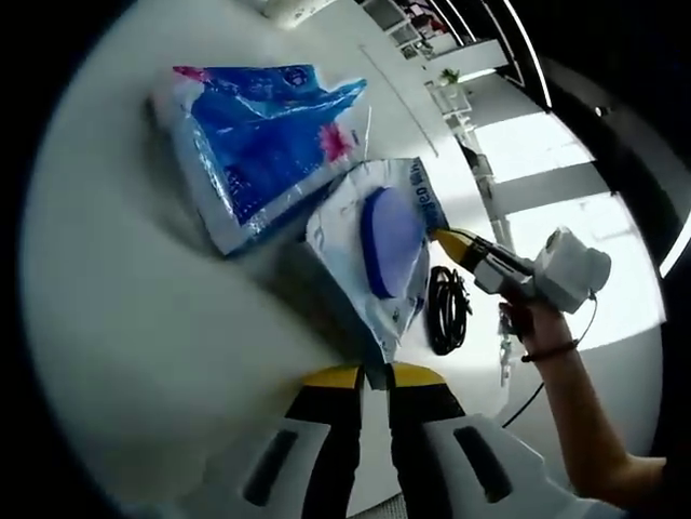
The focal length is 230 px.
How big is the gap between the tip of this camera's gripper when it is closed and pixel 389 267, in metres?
0.062

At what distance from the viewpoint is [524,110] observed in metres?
2.889

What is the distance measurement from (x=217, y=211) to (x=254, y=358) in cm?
6.3

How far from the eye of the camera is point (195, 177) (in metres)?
0.061

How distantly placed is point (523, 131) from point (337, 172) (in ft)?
14.482

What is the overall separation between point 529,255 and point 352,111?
2584 mm

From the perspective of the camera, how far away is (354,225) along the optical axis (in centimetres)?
13.9

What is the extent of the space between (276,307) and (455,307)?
0.863ft

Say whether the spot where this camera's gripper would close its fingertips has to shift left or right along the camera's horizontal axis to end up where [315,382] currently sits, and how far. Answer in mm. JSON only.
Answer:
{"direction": "left", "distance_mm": 20}

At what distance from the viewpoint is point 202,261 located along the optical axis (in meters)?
0.074

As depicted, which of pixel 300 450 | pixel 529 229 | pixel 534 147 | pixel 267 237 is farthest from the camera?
pixel 534 147

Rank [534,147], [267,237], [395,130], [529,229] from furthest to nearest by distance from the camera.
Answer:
[534,147]
[529,229]
[395,130]
[267,237]

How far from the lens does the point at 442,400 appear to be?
7.0 cm

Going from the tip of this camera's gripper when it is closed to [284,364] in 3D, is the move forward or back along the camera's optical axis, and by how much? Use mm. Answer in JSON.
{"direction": "back", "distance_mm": 29}

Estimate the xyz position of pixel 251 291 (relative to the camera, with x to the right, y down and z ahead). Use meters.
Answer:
(-0.051, 0.011, 0.090)

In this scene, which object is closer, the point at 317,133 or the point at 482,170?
the point at 317,133

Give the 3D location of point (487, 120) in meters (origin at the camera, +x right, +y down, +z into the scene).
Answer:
(2.316, -2.824, 3.333)

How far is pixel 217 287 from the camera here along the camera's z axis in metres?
0.078

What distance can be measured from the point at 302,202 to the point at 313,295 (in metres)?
0.051

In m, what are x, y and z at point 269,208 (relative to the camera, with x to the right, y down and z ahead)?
(-0.046, -0.027, 0.097)

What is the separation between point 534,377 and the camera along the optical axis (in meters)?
1.468

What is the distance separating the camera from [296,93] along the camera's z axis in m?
0.120

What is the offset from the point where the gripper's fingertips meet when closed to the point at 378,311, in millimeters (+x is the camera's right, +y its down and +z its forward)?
(9, -21, 21)

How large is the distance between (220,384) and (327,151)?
0.483 feet

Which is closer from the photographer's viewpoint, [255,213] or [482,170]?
[255,213]

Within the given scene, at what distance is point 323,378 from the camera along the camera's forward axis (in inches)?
3.61

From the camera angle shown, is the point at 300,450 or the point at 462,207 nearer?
the point at 300,450
